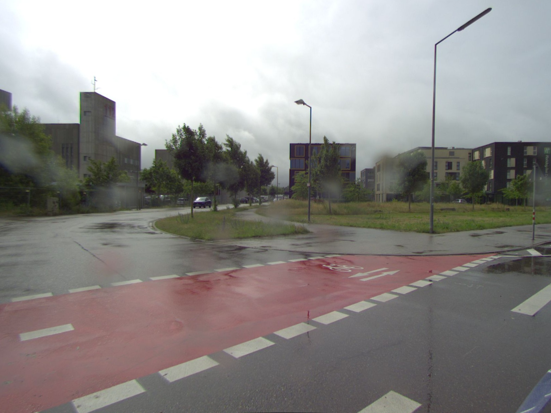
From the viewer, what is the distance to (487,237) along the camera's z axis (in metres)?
13.4

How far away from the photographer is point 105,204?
119ft

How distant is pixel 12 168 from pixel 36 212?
4018 millimetres

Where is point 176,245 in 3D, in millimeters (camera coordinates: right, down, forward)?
(-3297, 1241, 11527)

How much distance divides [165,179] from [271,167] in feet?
75.4

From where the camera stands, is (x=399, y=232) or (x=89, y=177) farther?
(x=89, y=177)

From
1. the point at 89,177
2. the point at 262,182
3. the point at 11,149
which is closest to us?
the point at 11,149

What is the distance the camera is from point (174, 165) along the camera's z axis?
23099 mm

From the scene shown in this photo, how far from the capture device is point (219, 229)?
14195 millimetres

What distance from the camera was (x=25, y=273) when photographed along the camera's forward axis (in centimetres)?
708

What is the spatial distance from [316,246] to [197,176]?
14173 mm

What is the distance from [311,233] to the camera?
15.9 m

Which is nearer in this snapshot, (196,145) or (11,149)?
(196,145)

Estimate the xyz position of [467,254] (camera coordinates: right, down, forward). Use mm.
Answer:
(5532, 1340, 9744)

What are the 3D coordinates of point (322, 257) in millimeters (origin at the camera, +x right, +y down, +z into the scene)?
(1260, 1315, 9085)

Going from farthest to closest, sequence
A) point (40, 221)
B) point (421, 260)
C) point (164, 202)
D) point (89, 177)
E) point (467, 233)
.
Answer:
1. point (164, 202)
2. point (89, 177)
3. point (40, 221)
4. point (467, 233)
5. point (421, 260)

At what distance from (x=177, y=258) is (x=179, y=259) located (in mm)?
361

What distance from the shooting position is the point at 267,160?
65557 mm

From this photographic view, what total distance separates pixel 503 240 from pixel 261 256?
9.77 m

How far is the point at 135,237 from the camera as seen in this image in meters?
13.3

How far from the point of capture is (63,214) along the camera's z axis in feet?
91.1

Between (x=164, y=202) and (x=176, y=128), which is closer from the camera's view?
(x=176, y=128)

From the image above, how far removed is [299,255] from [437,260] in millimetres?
3561
